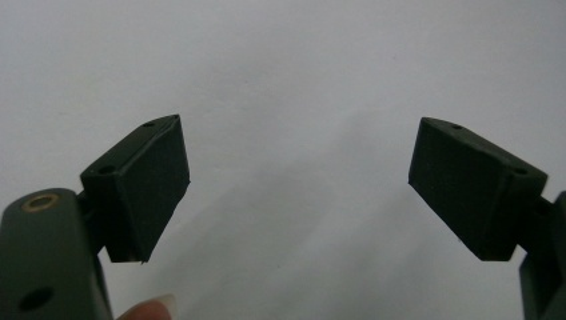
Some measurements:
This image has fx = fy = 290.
viewer distance to the surface at x=315, y=250: 12.6 cm
closer to viewer the surface at x=263, y=191 vs the surface at x=71, y=40: the surface at x=263, y=191
lens-to-surface at x=215, y=234 distance: 12.8 cm
